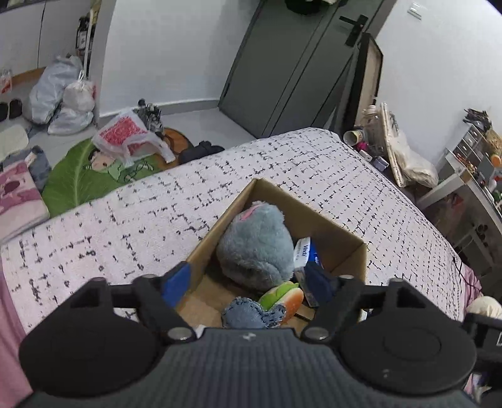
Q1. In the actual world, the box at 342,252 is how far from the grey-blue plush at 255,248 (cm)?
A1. Going straight from the box at 342,252 to the grey-blue plush at 255,248 covers 12.3 cm.

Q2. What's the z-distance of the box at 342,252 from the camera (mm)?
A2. In camera coordinates, the box at 342,252 has a depth of 263 mm.

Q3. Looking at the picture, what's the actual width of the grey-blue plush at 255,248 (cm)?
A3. The grey-blue plush at 255,248 measures 7.3 cm across.

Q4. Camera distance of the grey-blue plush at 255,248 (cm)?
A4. The range from the camera to the grey-blue plush at 255,248 is 20.6 cm.

